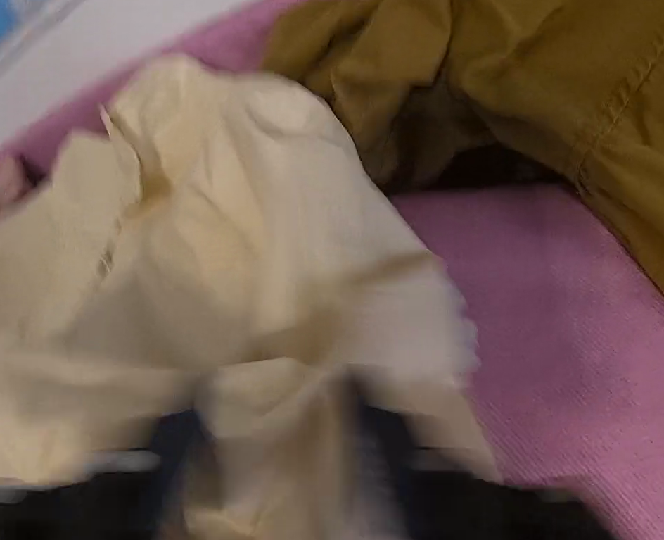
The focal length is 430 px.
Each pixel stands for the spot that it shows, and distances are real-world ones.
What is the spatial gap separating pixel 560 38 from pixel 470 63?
46mm

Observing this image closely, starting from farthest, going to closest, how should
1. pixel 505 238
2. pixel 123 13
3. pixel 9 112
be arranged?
pixel 9 112, pixel 123 13, pixel 505 238

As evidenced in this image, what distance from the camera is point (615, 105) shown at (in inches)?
5.81

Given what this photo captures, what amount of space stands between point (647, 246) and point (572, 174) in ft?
0.146

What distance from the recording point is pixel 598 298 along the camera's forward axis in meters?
0.158

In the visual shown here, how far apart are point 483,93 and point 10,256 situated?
324 mm

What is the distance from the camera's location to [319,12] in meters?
0.227

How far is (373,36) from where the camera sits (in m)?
0.187

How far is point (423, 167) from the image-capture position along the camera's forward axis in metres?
0.221

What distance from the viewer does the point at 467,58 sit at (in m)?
0.175

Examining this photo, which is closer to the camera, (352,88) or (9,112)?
(352,88)

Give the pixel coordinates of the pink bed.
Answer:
(627, 386)

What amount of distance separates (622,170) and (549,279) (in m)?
0.056

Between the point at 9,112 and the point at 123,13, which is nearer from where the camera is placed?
the point at 123,13

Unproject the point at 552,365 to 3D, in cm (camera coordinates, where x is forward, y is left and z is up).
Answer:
(15.0, -8.7, -3.6)

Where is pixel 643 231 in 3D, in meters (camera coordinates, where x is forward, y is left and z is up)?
(0.142, -0.128, 0.015)

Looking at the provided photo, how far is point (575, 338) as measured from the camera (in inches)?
6.02

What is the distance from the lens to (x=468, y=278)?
0.183 metres
